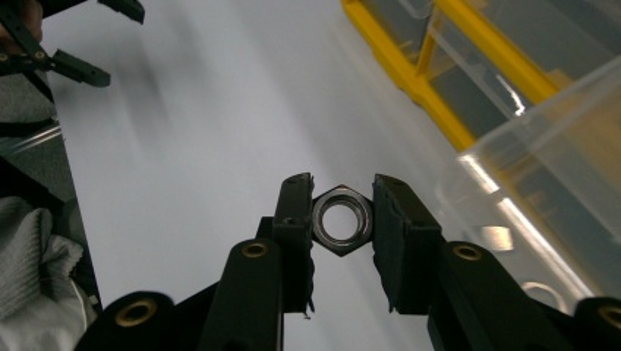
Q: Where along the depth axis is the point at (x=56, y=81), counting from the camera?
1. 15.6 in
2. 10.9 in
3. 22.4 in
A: 1.
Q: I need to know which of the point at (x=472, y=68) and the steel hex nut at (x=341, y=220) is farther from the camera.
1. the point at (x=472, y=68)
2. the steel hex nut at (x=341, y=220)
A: 2.
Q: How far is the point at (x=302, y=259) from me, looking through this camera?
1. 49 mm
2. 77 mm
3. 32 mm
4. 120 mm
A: 2.
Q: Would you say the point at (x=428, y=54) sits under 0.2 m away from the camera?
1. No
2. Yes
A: 1.
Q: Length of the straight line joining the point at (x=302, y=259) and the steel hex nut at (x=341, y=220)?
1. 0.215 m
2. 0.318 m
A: 1.
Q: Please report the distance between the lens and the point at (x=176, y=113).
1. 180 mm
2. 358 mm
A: 2.
